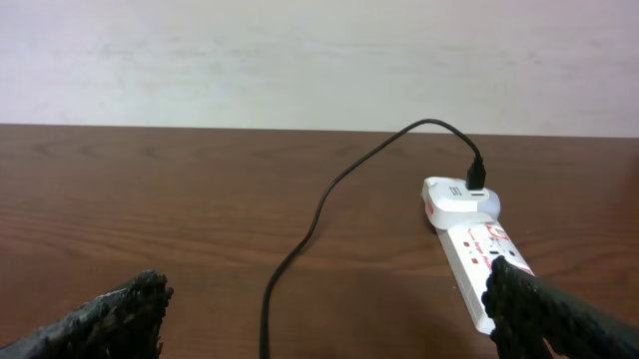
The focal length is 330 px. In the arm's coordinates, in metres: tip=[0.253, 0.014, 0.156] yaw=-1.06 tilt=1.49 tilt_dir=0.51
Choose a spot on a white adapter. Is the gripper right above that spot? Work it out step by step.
White adapter: pixel (462, 209)
Spot straight below the gripper: below the image
Error right in the image: about 0.145 m
Error up in the image: about 0.203 m
Image right, in the arm's axes = (cos(yaw), sin(yaw)) = (cos(-1.06), sin(-1.06)) = (0.489, -0.872)
Image up, in the arm's axes = (-sin(yaw), cos(yaw)) = (0.872, 0.489)
Move = error right * image right + error up * image up = 0.145 * (0.489, -0.872) + 0.203 * (0.872, 0.489) = (0.248, -0.027) m
New position = tip + move = (0.253, 0.014) + (0.248, -0.027) = (0.501, -0.013) m
Length of the move = sqrt(0.248^2 + (-0.027)^2) = 0.249 m
Lined up (within 0.02 m)? 0.249 >= 0.02, so no
